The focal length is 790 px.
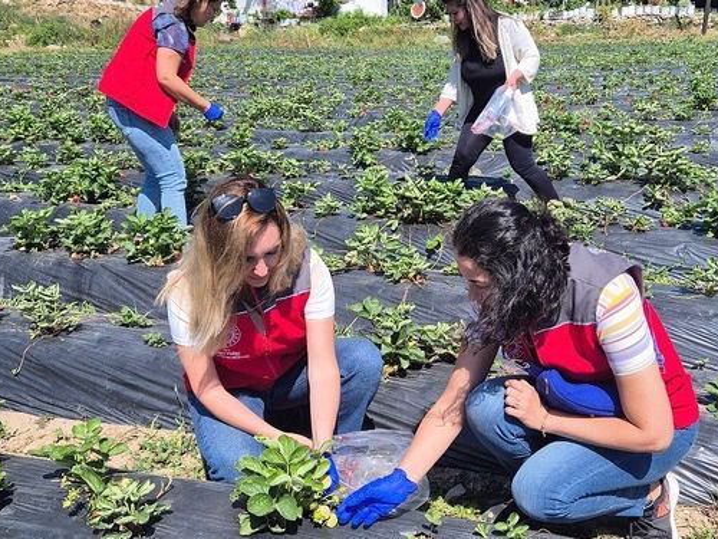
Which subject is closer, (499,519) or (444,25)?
(499,519)

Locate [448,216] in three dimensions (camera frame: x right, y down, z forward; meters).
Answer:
(0.54, -0.32, 4.69)

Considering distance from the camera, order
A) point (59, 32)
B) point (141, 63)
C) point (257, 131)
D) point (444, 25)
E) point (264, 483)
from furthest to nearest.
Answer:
point (444, 25), point (59, 32), point (257, 131), point (141, 63), point (264, 483)

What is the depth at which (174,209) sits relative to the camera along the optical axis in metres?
4.63

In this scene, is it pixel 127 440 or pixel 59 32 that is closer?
pixel 127 440

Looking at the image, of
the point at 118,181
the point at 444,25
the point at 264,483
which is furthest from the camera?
the point at 444,25

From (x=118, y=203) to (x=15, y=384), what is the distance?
7.41ft

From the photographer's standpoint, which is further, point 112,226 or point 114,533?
point 112,226

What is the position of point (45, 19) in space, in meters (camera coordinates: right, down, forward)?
(-12.96, -10.33, 32.82)

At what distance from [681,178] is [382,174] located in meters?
2.07

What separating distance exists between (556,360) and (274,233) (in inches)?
36.0

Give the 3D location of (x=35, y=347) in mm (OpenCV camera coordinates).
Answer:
(-1416, 339, 3476)

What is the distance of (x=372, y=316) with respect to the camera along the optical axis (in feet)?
10.6

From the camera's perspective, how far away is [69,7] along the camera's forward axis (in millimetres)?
36799

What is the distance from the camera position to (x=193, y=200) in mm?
5851

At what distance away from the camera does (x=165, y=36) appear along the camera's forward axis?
423 cm

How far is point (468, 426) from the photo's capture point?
2551 millimetres

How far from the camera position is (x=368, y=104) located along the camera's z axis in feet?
34.4

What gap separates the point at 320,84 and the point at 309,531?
12.0m

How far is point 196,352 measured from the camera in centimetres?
252

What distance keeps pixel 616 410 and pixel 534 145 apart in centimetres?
481

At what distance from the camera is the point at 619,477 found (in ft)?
7.50

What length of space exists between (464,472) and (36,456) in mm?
1497
